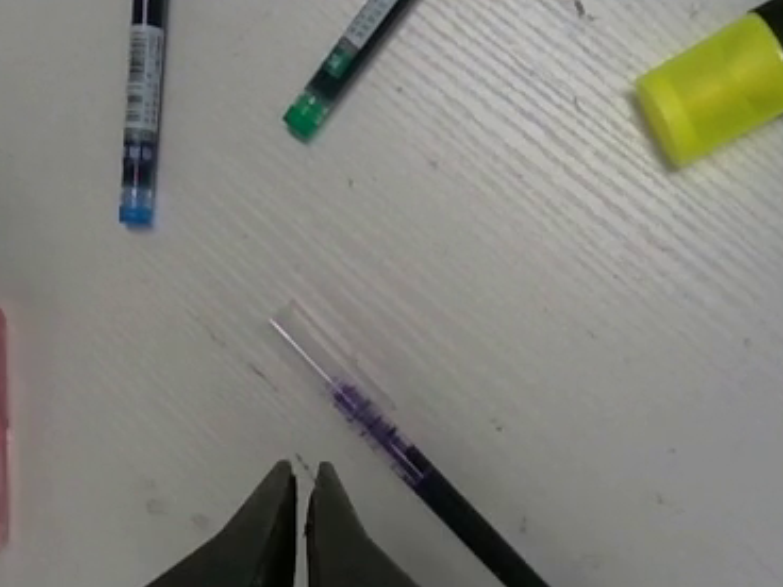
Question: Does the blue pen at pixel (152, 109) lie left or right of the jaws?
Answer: left

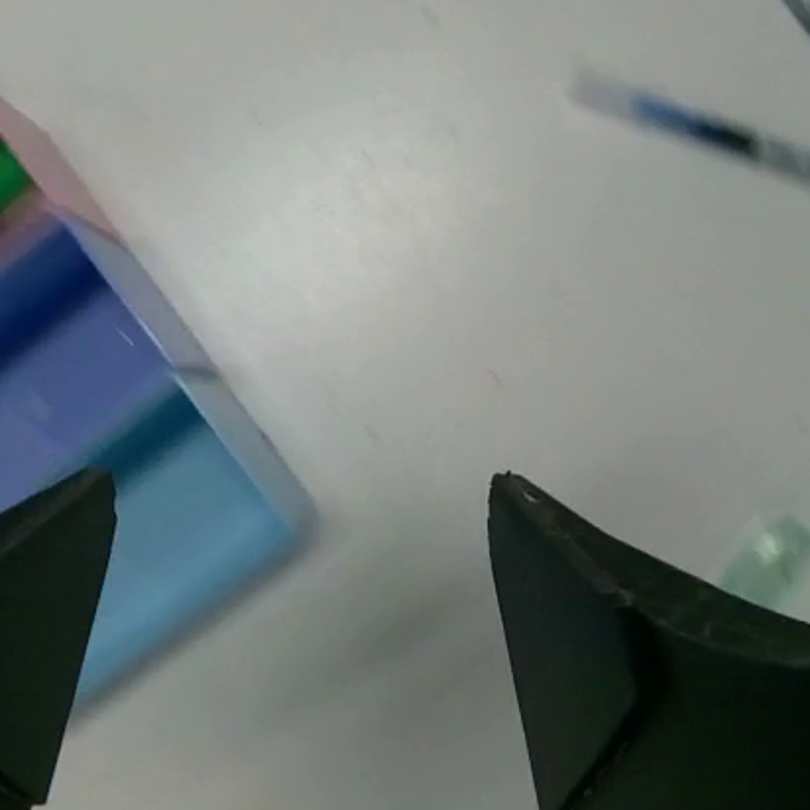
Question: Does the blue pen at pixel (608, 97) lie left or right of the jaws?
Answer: right

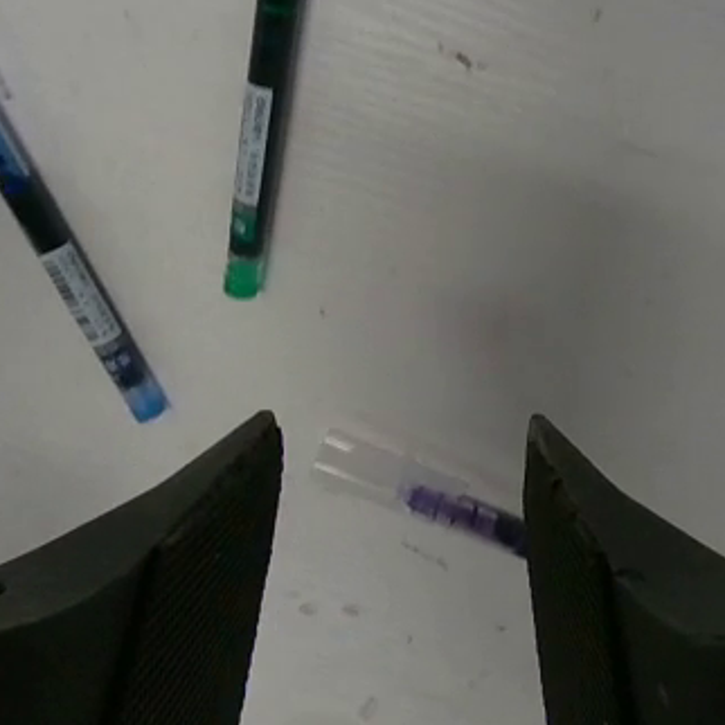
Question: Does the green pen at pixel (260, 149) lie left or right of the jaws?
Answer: left

